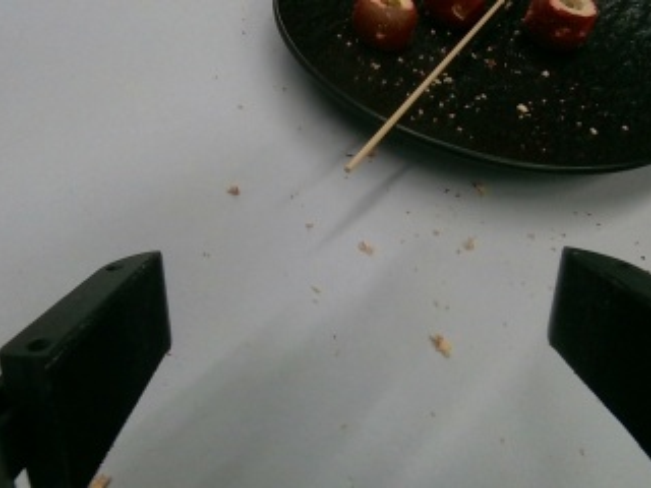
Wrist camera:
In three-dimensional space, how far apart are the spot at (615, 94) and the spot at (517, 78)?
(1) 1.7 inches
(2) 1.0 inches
1

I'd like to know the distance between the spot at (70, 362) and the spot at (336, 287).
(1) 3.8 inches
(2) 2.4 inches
1

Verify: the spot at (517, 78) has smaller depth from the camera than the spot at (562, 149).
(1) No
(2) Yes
1

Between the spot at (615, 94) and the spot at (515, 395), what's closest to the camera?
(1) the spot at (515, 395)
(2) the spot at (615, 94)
1

